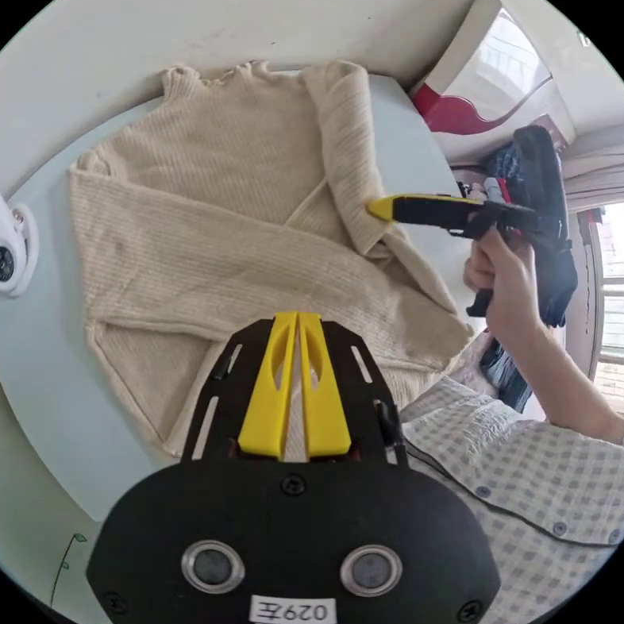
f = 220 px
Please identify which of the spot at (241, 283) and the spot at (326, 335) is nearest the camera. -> the spot at (326, 335)
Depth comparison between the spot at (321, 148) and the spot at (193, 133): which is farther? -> the spot at (321, 148)
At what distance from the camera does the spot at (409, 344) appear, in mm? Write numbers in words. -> two hundred seventy-six millimetres
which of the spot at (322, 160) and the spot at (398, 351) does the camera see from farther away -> the spot at (398, 351)
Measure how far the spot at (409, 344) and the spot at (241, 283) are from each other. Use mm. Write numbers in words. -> two hundred seventeen millimetres
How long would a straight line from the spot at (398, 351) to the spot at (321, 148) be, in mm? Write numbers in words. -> two hundred seventy-two millimetres
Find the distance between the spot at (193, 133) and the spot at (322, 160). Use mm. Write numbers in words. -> one hundred fifty-six millimetres
